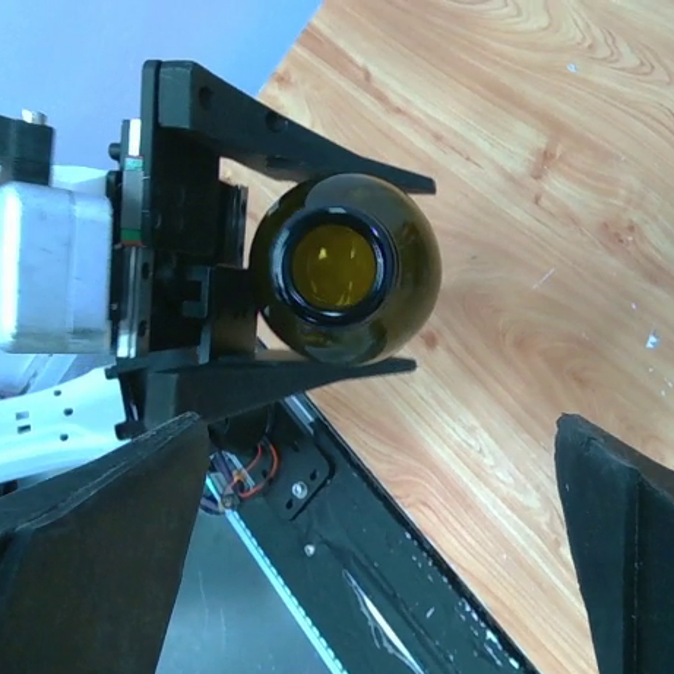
(1) Is the gripper lined up with the bottle located at (344, 262) to within 39 mm? Write 1 for yes and 0 for no.
Solution: 1
(2) How far in the gripper's pointing direction does the bottle located at (344, 262) lie beyond the fingertips?
Solution: ~83 mm
